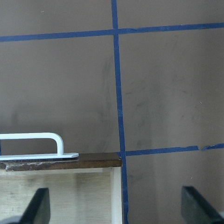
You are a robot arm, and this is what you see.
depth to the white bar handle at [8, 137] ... 42.3 centimeters
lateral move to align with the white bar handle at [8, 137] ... Left: 18.7 centimeters
